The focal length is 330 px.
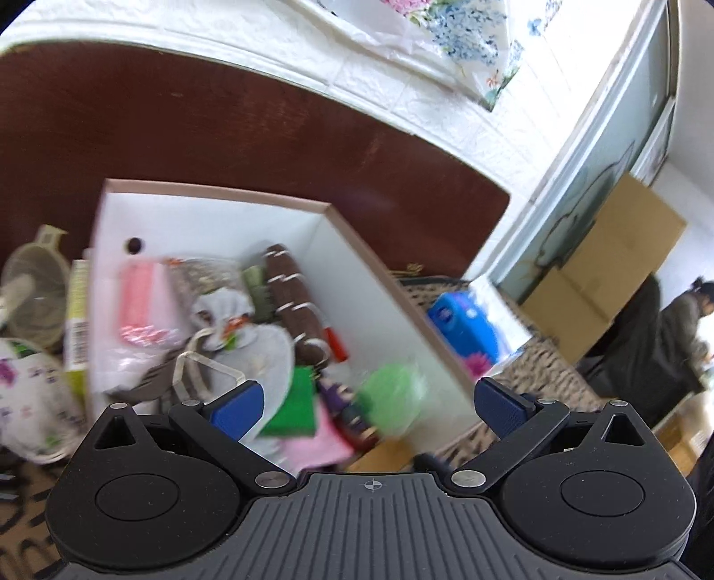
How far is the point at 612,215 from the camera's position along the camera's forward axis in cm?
104.3

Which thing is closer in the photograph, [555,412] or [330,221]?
[555,412]

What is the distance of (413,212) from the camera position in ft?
1.639

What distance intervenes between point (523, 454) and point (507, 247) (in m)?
0.919

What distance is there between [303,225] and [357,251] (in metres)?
0.082

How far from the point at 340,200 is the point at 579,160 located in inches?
30.10

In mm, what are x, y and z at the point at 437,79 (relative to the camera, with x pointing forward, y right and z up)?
(354, 89, 288)

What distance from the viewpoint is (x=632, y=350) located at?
4.545 ft

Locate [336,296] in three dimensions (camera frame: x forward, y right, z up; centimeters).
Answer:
(38.3, -3.6, 0.8)

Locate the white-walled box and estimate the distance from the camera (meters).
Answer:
(357, 250), 0.355 meters

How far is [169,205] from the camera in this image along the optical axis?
0.893 feet

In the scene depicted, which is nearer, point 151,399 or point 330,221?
point 151,399

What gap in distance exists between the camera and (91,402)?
113 millimetres

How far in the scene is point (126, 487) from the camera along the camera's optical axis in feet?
0.157

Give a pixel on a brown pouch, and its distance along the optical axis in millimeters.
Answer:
(297,304), 312 millimeters

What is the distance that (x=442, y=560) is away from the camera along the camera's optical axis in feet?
0.130

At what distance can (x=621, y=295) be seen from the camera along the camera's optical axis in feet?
3.384

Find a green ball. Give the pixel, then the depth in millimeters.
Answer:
(393, 397), 269 millimeters

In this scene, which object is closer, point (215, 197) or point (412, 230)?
point (215, 197)

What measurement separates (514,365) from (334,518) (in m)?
0.595
